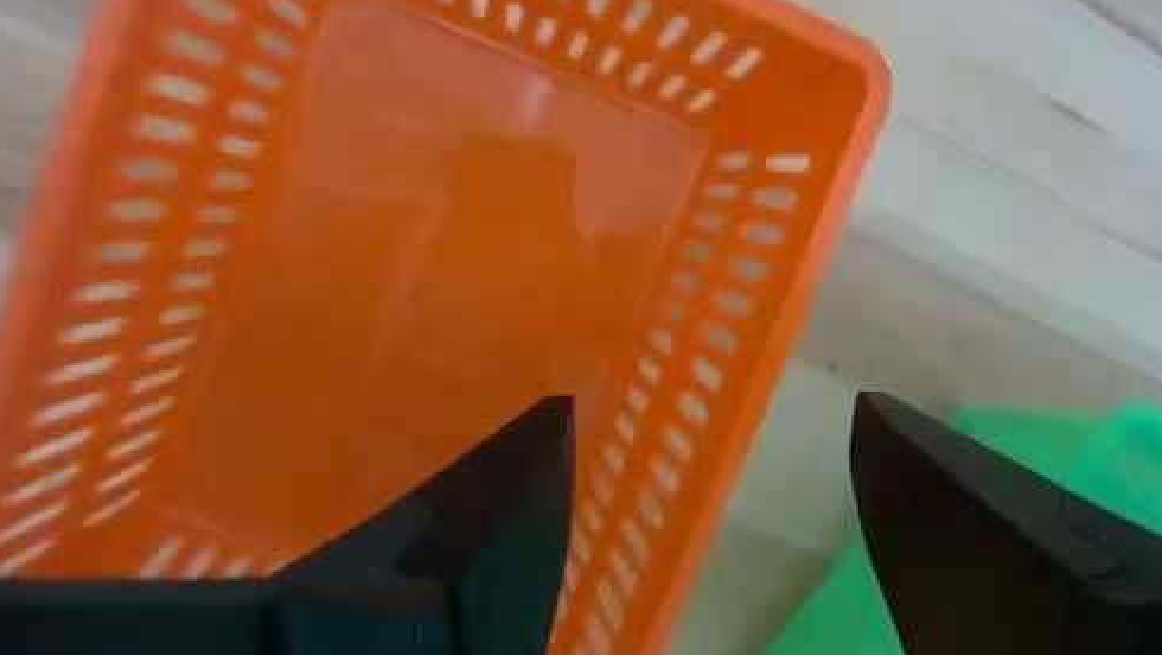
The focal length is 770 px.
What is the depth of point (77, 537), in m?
0.141
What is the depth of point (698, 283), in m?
0.161
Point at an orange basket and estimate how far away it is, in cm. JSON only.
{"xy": [451, 174], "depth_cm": 16.8}
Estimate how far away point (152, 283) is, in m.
0.138
